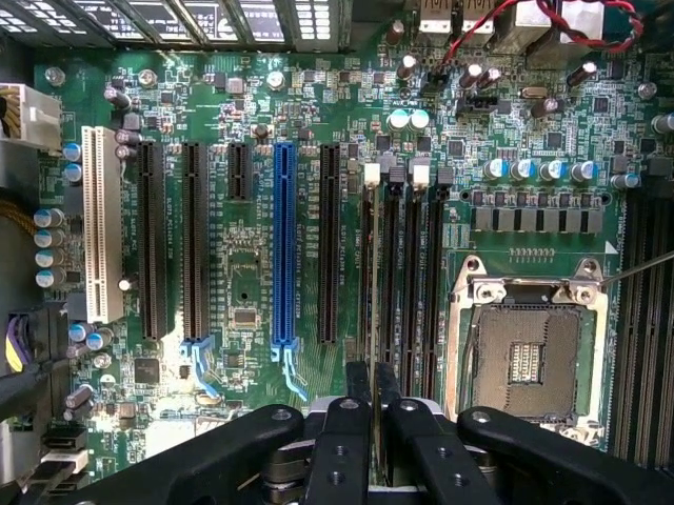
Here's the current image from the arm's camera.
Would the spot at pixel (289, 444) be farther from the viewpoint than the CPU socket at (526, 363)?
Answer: No.
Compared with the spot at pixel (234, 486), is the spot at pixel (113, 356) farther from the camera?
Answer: Yes.
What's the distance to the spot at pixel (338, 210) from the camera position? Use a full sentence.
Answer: Along the camera's viewing axis, the spot at pixel (338, 210) is 18.8 centimeters out.
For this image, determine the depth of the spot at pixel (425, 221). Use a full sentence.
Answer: The distance from the camera to the spot at pixel (425, 221) comes out to 19.1 centimeters.
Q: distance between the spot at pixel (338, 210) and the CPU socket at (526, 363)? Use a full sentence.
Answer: Measured point to point, the spot at pixel (338, 210) and the CPU socket at (526, 363) are 11.5 centimeters apart.
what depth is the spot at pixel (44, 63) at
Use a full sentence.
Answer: From the lens, the spot at pixel (44, 63) is about 18.4 centimeters away.
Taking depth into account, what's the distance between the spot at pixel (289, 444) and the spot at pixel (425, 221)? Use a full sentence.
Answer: Measured in 3D, the distance from the spot at pixel (289, 444) to the spot at pixel (425, 221) is 12.3 centimeters.
